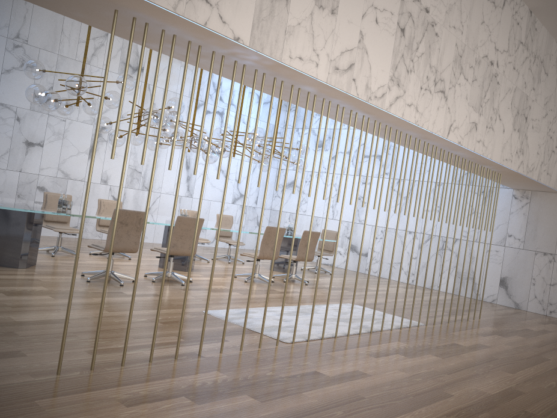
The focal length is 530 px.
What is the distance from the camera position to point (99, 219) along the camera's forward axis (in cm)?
968

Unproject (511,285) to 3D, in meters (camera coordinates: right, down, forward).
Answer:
(4.92, 1.63, 11.23)

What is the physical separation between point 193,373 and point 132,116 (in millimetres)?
1919

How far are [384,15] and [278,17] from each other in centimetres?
159

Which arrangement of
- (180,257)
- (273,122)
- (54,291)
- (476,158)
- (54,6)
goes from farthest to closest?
1. (273,122)
2. (180,257)
3. (476,158)
4. (54,291)
5. (54,6)

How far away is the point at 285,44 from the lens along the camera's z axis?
14.4 feet

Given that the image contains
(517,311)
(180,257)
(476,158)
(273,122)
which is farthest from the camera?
(273,122)

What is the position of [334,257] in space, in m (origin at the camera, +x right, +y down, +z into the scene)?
(0.60, 0.51, 5.68)

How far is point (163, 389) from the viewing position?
3.57 metres

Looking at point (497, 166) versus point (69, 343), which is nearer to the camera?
point (69, 343)

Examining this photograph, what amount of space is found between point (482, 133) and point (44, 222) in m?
7.07

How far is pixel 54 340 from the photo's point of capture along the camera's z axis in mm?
4282

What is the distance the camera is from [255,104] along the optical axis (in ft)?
49.8

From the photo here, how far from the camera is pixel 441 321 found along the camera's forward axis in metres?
7.80

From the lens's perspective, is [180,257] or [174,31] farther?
[180,257]

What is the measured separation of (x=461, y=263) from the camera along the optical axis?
12007mm

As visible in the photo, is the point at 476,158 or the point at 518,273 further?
the point at 518,273

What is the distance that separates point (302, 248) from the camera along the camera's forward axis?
32.1 feet

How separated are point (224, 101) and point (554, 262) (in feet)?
29.0

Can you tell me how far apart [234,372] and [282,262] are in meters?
7.09

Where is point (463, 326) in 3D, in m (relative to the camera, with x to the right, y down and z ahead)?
(2.74, 1.74, 7.86)

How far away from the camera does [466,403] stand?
14.0 feet

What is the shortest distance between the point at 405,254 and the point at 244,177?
16.6 ft
